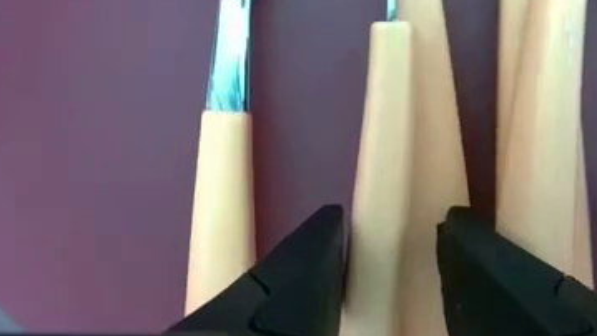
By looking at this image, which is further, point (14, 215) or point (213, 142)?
point (14, 215)

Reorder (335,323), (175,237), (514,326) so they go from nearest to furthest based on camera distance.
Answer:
(514,326)
(335,323)
(175,237)

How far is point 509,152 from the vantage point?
90 millimetres

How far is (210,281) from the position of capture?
11.1 cm

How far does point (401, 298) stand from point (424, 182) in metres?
0.022

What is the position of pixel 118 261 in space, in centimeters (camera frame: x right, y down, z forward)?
(-4.3, 2.3, 13.7)

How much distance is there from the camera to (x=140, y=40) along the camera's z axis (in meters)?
0.126

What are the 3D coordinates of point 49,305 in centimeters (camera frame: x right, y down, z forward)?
(-6.2, 3.4, 14.4)

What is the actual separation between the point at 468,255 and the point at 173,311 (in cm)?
7.9

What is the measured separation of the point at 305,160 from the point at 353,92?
1.8 cm

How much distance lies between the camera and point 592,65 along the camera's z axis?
102 millimetres

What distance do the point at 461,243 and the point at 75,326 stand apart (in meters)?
0.103

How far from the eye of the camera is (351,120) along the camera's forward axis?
11.6 cm

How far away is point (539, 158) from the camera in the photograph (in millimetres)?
86

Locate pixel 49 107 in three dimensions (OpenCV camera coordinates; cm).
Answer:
(-5.9, -1.5, 13.4)

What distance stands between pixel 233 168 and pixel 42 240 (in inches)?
2.40

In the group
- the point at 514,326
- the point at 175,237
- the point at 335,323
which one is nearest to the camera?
the point at 514,326

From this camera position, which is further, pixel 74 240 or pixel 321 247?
pixel 74 240

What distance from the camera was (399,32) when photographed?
3.83 inches

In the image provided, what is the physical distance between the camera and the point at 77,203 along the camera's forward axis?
13.7 centimetres

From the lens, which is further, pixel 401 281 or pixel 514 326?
pixel 401 281

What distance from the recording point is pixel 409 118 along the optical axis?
0.098 meters
